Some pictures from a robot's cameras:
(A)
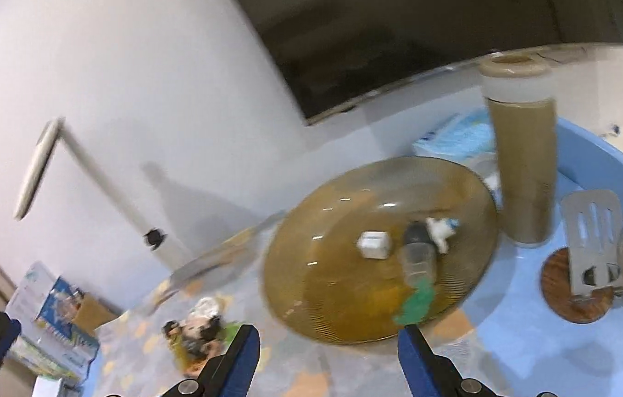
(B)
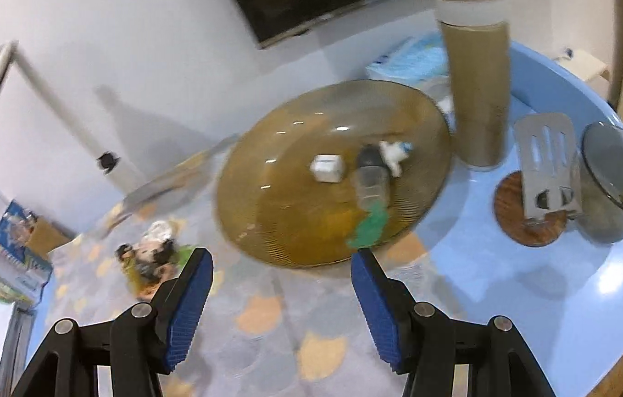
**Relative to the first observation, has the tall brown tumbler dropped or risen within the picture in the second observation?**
risen

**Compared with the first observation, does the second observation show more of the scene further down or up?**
down

